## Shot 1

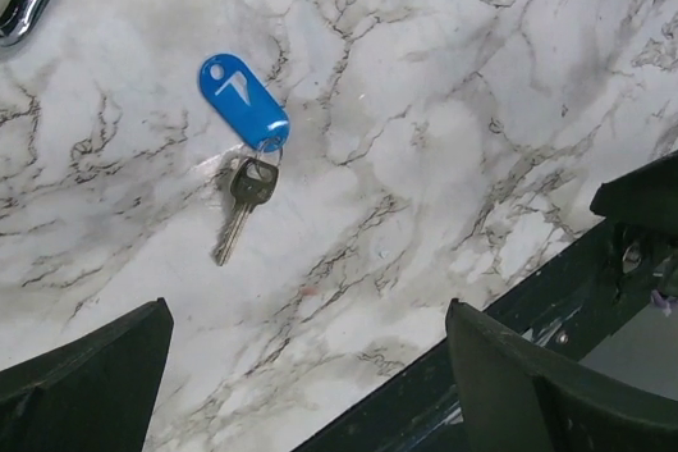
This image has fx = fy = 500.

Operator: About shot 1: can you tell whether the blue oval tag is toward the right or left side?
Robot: left
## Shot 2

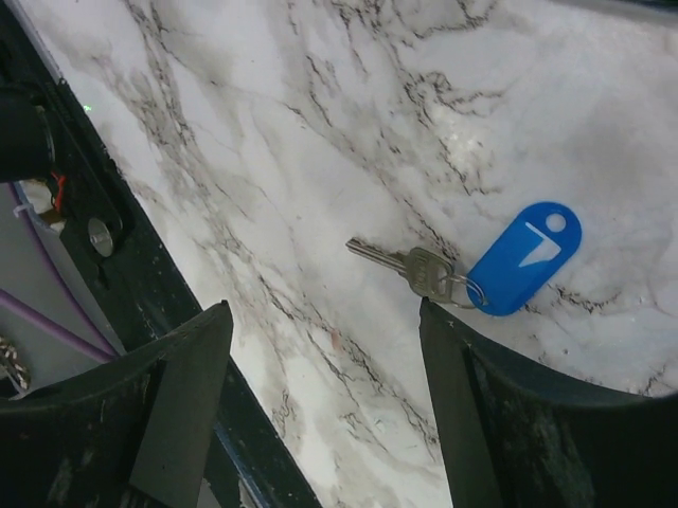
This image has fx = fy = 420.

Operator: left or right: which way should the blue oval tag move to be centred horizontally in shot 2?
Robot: left
